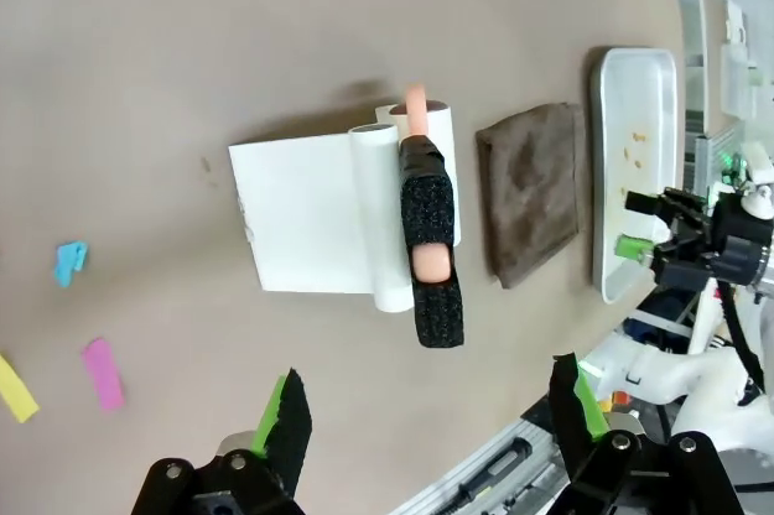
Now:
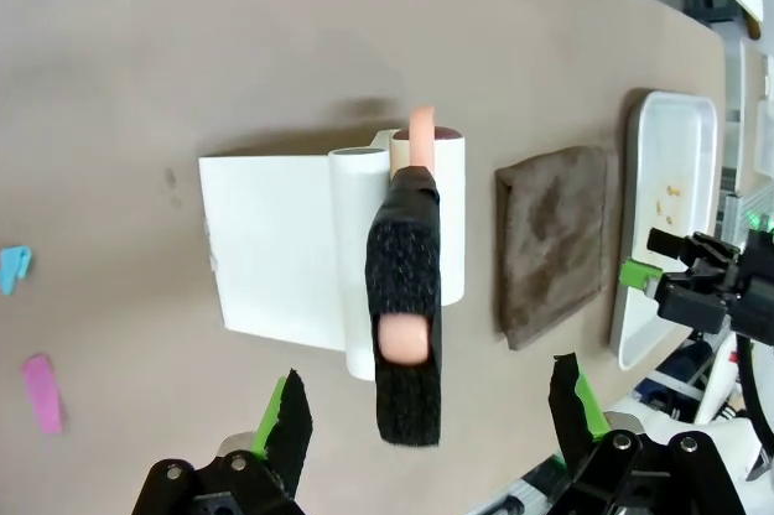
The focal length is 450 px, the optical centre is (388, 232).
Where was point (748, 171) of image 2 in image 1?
[716, 112]
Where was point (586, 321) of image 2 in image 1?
[568, 259]
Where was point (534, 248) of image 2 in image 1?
[515, 197]
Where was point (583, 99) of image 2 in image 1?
[548, 62]
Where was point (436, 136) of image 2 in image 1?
[428, 109]
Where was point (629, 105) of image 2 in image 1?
[591, 63]
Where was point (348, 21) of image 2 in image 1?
[341, 16]
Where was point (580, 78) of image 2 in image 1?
[543, 44]
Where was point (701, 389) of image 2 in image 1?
[690, 326]
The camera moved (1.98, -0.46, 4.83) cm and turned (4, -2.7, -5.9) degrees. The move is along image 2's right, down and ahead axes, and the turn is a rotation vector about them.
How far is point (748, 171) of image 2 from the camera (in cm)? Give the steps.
Same point in image 1: (716, 112)
Lens distortion: too large to triangulate
Depth ≈ 142.2 cm
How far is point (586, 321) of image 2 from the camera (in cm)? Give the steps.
Same point in image 1: (568, 259)
Lens distortion: too large to triangulate
Depth ≈ 48.5 cm
